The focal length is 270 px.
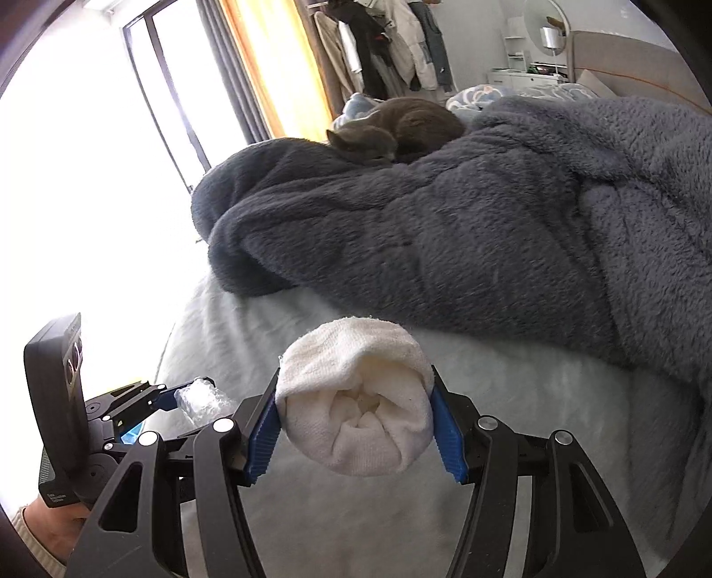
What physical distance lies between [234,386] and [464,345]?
0.705ft

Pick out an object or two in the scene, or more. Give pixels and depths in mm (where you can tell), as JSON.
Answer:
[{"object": "bubble wrap", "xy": [200, 395], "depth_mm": 176}, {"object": "bright window", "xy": [194, 66]}, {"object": "rolled white cloth wad", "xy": [356, 408], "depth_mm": 90}, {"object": "grey cat", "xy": [395, 129], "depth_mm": 402}]

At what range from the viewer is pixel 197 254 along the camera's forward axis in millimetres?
1744

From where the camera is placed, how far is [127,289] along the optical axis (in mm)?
1084

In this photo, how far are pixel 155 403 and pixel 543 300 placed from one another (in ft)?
1.026

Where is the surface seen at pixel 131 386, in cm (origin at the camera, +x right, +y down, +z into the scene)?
(-20.0, 7.7, 17.3)

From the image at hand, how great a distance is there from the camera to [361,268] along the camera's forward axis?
237mm

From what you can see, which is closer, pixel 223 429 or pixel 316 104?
pixel 223 429

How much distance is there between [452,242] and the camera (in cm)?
21.0

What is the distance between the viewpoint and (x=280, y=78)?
127.3 cm

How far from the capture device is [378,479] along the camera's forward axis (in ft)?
0.496

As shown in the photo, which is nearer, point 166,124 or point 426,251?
point 426,251

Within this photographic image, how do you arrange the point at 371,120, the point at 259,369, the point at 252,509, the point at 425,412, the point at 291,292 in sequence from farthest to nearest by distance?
the point at 371,120
the point at 291,292
the point at 259,369
the point at 252,509
the point at 425,412

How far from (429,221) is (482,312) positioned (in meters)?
0.094

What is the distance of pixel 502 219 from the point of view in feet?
0.633

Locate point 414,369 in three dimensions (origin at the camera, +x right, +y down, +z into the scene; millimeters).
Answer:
(21, 25, 95)

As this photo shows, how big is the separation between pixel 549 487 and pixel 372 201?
284mm

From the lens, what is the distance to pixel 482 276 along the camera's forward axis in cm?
18.9
